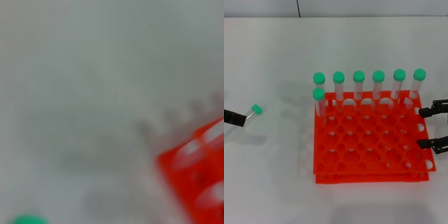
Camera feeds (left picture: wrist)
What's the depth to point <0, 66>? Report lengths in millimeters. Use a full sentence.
Relative to the camera, point <0, 66> sits at a depth of 324 millimeters.
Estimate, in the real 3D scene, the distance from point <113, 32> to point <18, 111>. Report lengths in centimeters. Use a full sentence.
Point <113, 32> and point <18, 111> are 13.8 centimeters apart.
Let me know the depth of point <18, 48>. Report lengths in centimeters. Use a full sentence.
The distance between the lens and point <18, 48> is 34.1 centimeters.
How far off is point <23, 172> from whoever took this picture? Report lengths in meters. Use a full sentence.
Measured from the camera, point <23, 172> is 0.293 meters away.
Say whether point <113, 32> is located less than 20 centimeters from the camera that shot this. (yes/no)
no
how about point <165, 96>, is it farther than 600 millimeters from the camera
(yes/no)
no
